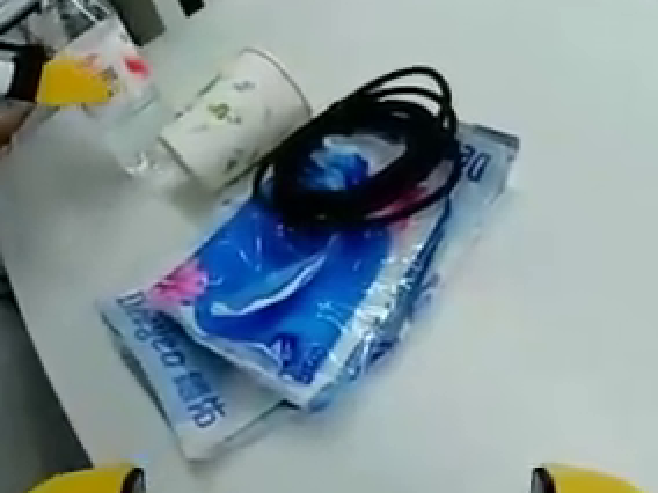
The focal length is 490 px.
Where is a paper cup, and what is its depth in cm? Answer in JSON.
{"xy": [251, 105], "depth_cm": 27.9}
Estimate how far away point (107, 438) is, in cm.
21.5
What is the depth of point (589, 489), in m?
0.089
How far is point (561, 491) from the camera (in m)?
0.090
